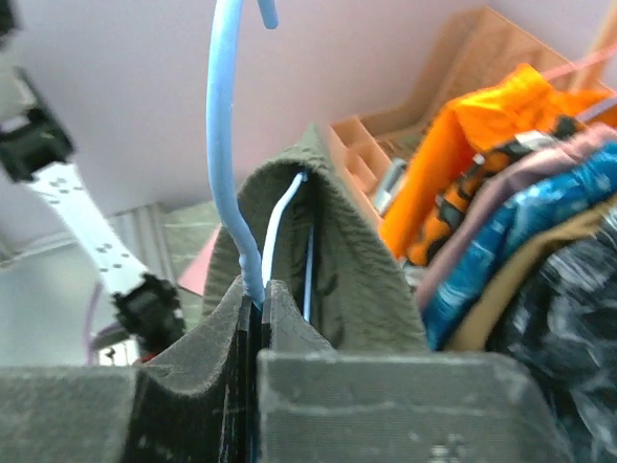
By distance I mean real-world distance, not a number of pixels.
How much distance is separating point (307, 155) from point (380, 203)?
617 mm

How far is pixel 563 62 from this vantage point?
76.6 centimetres

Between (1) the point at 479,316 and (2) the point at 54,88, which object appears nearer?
(1) the point at 479,316

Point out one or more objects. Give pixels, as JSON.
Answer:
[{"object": "hanger", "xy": [219, 137]}]

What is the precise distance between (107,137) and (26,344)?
37.1 cm

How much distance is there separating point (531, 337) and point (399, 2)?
2.047ft

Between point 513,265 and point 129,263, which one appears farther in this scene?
point 129,263

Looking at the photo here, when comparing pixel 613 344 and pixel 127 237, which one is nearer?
pixel 613 344

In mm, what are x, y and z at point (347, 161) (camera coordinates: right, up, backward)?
(77, 141, -930)

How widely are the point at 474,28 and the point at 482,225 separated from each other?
61.4cm

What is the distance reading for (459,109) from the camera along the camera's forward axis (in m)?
0.489

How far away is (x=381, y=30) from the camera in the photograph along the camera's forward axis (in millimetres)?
836

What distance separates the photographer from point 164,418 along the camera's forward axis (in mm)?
41

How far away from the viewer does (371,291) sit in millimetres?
255

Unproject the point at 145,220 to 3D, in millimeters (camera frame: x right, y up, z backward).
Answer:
(-328, 22, -893)

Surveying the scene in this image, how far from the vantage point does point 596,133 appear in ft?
1.349

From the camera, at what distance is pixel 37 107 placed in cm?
54.5

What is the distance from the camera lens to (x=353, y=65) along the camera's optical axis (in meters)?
0.868
